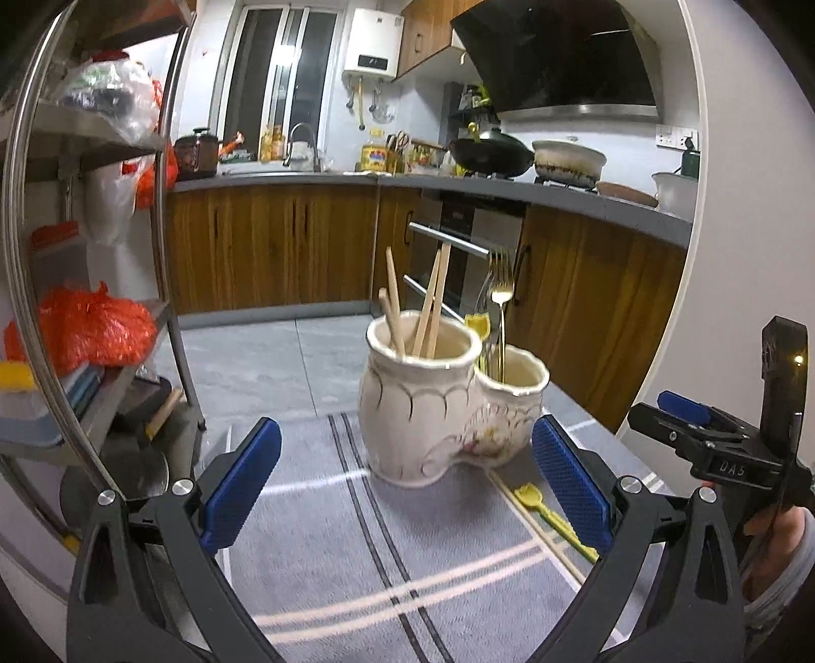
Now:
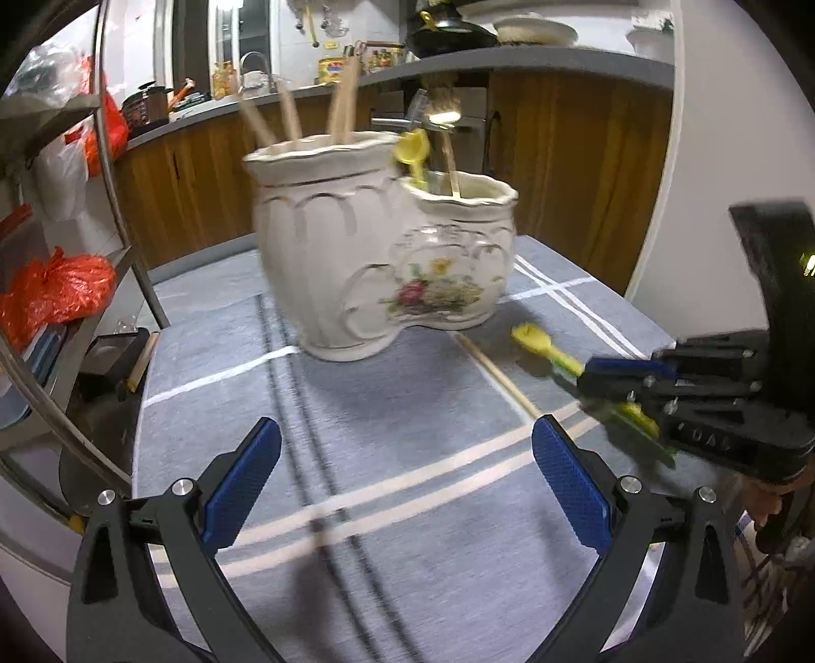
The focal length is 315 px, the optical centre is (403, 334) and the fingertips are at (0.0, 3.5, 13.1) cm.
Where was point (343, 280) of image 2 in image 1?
[431, 446]
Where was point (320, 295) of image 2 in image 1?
[412, 452]
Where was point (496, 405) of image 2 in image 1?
[515, 525]
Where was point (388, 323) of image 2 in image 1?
[446, 465]
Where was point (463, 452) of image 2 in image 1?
[492, 555]
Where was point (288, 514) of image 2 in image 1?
[374, 593]
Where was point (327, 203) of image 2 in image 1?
[432, 399]
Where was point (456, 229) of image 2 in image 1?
[506, 408]
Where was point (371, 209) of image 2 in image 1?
[458, 402]
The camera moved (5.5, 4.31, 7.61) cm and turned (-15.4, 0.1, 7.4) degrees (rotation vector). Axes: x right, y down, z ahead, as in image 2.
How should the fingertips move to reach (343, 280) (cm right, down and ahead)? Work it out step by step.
Match in image 1: (431, 446)
Lens distortion: small
With the camera's turn undone = (431, 446) rotated by (15.4, -0.1, -7.4) degrees = (437, 353)
Parallax in x = 437 - 343 = 94 px
Pixels from centre = 437 - 403 = 34 px
Depth = (focal length * move right - pixels from centre * move ahead) / parallax = (315 * 5.5 - 34 * 7.61) / 94 = (1732.5 - 258.74) / 94 = 1473.76 / 94 = 15.7 cm
Right of the camera = (x - centre x) * depth / focal length = (343 - 403) * 15.7 / 315 = -3.0 cm
Down from the camera = (y - centre y) * depth / focal length = (280 - 334) * 15.7 / 315 = -2.7 cm
From the fingertips = (right, down, depth) - fingertips = (-3.0, -2.7, 15.7) - (0.0, 3.5, 13.1) = (-3.0, -6.2, 2.6) cm
Would closing now pinch that exact spot? no
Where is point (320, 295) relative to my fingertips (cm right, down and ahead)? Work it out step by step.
Match in image 1: (412, 452)
Lens distortion: small
With the camera's turn undone = (412, 452) rotated by (15.4, -0.1, -7.4) degrees = (420, 361)
Parallax in x = 420 - 320 = 100 px
Pixels from centre = 420 - 403 = 17 px
Depth = (focal length * move right - pixels from centre * move ahead) / parallax = (315 * 5.5 - 17 * 7.61) / 100 = (1732.5 - 129.37) / 100 = 1603.13 / 100 = 16.0 cm
Right of the camera: about -4.4 cm
Down from the camera: about -2.1 cm
From the fingertips = (right, down, depth) - fingertips = (-4.4, -2.1, 16.0) - (0.0, 3.5, 13.1) = (-4.4, -5.6, 2.9) cm
Would closing now pinch that exact spot? no
